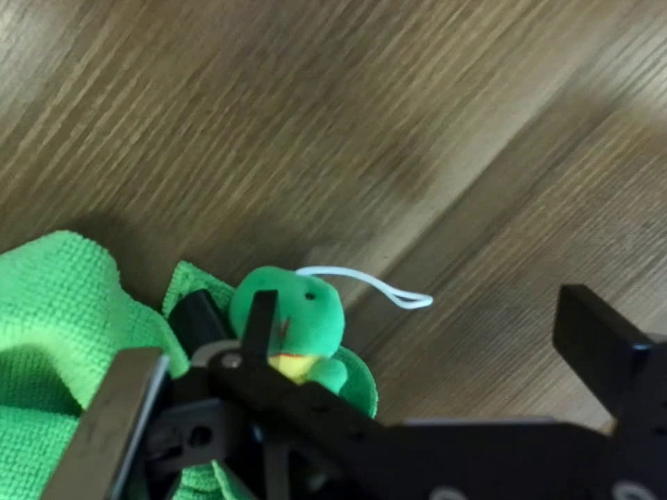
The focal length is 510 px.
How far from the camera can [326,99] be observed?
17.3 centimetres

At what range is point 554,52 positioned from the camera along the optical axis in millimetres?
180

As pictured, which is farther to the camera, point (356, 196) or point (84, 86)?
point (356, 196)

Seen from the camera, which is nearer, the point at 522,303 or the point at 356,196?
the point at 356,196

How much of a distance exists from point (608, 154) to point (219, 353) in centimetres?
16.6

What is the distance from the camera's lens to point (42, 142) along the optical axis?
6.42 inches

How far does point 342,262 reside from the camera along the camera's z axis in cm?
19.8

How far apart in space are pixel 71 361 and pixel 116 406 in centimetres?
8.1

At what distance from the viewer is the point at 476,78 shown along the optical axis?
179 mm

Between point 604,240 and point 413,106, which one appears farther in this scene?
point 604,240

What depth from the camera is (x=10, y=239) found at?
0.174 m

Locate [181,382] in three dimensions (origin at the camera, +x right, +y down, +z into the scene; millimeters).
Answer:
(-35, 30, 116)

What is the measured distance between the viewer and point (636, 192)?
0.207 metres

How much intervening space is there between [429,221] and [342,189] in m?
0.038

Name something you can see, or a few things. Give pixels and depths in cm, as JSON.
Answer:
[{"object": "table", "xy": [340, 139], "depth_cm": 17.8}]

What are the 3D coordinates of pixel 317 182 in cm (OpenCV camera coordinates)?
(-0.6, -2.4, 18.3)

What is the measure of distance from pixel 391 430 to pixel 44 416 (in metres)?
0.147

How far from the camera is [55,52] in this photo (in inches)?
6.02
